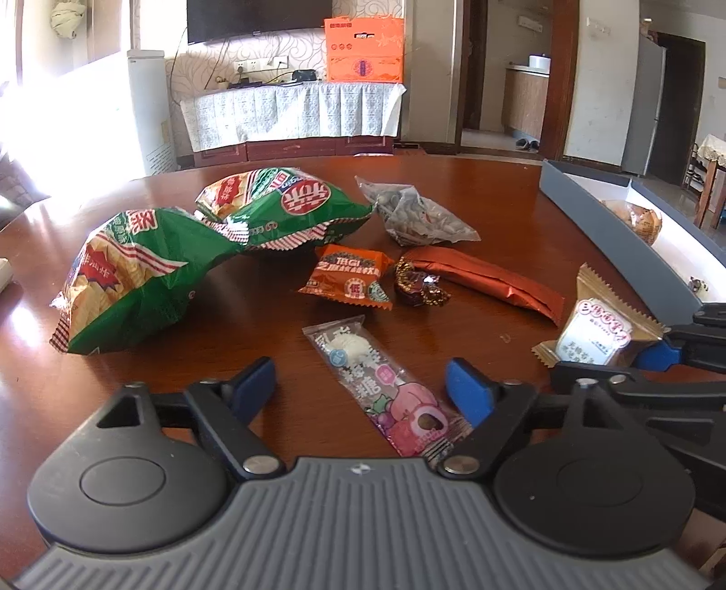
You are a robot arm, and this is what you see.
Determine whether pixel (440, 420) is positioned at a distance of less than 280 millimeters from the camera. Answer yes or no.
Yes.
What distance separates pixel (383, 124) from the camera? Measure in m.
1.713 meters.
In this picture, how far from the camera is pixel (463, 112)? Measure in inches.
82.2 inches.
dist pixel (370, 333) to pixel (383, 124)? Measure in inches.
69.9 inches.
